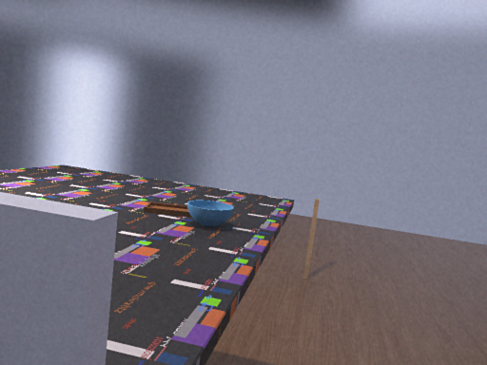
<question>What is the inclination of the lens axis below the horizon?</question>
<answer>approximately 7°</answer>
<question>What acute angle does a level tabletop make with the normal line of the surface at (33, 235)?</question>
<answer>approximately 0°</answer>
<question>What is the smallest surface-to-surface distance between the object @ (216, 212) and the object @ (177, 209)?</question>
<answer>approximately 24 millimeters</answer>
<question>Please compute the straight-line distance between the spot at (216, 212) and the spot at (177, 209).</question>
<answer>approximately 194 millimeters</answer>
